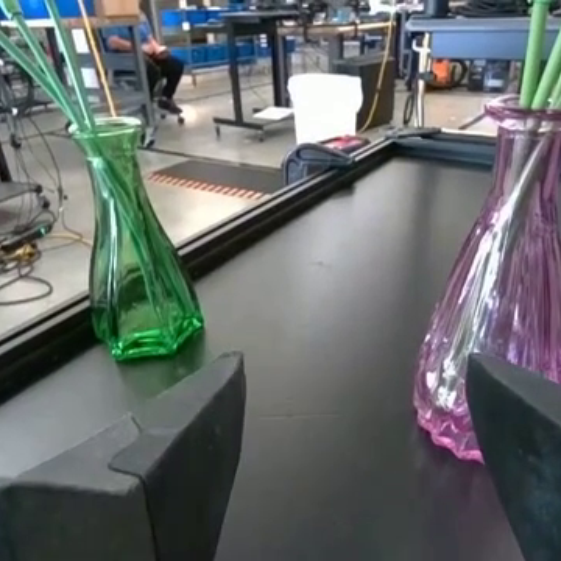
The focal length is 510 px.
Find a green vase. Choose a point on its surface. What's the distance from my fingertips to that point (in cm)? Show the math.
Where the fingertips would meet: at (360, 373), depth ≈ 11.0 cm
Green vase: at (147, 318), depth ≈ 29.1 cm
Forward = object depth - fingertip depth = 29.1 - 11.0 = 18.1 cm
Right of the fingertips ≈ -10.6 cm
Down from the fingertips ≈ 0.0 cm
Straight-line distance = √(forward² + right² + down²) = √(18.1² + (-10.6)² + 0.0²) = 21.0 cm
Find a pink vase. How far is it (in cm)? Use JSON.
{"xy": [504, 306], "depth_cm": 19.1}
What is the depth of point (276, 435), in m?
0.242
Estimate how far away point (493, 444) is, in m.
0.094
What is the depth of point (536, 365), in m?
0.193
